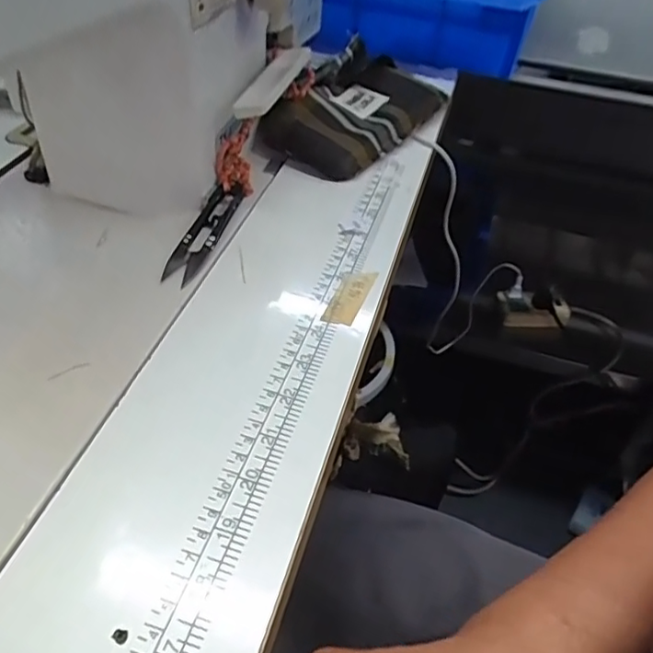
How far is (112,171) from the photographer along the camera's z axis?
1.265 feet

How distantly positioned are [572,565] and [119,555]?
20.3cm

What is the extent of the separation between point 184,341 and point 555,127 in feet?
2.014

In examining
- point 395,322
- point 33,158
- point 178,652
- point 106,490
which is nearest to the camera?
point 178,652

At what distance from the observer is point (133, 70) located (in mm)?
344

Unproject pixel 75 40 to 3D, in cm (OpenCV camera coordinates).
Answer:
(-14.4, -16.4, 33.7)

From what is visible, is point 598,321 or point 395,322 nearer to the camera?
point 395,322

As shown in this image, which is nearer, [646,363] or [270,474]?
[270,474]

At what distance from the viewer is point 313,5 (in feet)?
1.558

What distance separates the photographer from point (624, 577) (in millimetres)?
262

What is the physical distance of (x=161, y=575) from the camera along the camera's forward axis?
0.762 feet

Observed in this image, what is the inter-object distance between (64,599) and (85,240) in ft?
0.748

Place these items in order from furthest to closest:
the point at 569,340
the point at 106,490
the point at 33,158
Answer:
the point at 569,340 → the point at 33,158 → the point at 106,490

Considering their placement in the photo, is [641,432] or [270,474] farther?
[641,432]

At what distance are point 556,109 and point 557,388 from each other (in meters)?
0.524

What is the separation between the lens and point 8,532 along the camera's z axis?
24.0cm

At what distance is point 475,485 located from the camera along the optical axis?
1.107 m

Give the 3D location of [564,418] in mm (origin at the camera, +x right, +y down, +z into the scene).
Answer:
(432, 168, 1068)

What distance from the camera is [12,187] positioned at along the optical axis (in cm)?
40.9

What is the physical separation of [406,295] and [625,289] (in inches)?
27.01

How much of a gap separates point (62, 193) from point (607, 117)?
62.2 centimetres

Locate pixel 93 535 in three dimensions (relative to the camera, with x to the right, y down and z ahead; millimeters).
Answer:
(-95, 86, 241)

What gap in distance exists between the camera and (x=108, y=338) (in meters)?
0.317
